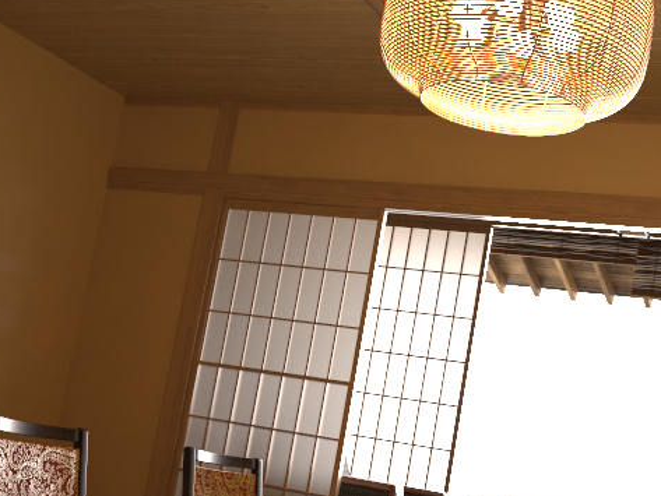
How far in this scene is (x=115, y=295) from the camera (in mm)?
7146

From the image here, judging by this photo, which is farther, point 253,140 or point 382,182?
point 253,140

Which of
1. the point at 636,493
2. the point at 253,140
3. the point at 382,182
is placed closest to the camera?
the point at 382,182

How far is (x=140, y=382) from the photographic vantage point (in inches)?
273

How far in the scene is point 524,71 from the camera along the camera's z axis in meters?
3.43

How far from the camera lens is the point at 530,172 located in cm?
624

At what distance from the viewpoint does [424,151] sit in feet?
21.4

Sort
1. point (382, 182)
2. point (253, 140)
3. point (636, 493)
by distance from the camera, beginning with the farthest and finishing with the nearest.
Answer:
point (636, 493) > point (253, 140) > point (382, 182)

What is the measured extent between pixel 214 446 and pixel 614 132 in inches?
211

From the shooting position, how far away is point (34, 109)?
265 inches

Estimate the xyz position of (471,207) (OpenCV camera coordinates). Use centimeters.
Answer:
(72, -21, 632)

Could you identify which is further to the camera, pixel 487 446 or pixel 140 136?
pixel 487 446

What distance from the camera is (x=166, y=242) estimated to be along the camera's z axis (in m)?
7.08

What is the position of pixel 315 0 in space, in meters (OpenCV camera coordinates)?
(-0.07, -1.06, 5.36)

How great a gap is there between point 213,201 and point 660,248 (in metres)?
2.78

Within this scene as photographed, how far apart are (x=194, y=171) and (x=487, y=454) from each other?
7.87 metres

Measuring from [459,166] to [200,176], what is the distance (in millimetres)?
1546

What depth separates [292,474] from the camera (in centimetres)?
942

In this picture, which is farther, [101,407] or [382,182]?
[101,407]

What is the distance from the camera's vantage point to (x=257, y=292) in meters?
10.1

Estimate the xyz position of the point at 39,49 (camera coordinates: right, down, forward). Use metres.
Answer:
(-1.57, -1.07, 6.74)

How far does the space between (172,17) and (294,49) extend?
23.6 inches

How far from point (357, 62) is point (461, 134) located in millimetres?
749
